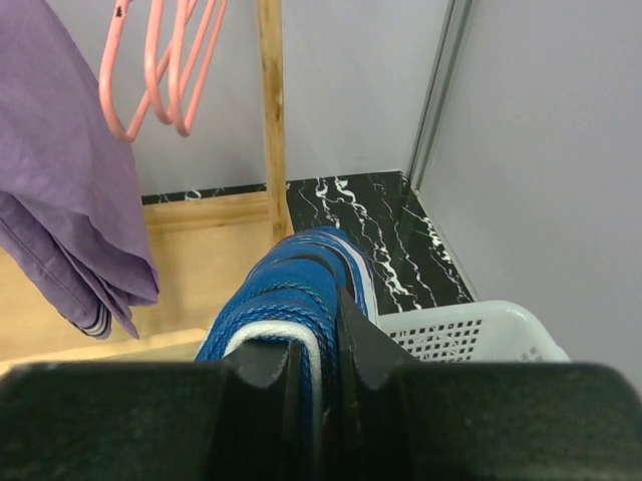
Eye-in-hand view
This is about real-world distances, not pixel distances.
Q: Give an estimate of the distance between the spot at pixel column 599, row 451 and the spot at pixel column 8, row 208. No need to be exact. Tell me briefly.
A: About 323 millimetres apart.
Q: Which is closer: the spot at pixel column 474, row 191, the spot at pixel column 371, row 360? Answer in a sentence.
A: The spot at pixel column 371, row 360 is closer to the camera.
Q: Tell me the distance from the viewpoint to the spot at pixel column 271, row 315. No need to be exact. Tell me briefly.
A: Around 96 millimetres.
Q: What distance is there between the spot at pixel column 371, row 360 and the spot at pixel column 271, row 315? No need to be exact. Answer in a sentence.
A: I get 28 millimetres.
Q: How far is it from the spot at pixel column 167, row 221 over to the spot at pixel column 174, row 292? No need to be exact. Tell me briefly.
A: Roughly 120 millimetres.
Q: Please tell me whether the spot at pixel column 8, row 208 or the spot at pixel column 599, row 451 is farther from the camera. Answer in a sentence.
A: The spot at pixel column 8, row 208 is further.
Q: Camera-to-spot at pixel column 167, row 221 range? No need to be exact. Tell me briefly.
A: 580 millimetres from the camera.
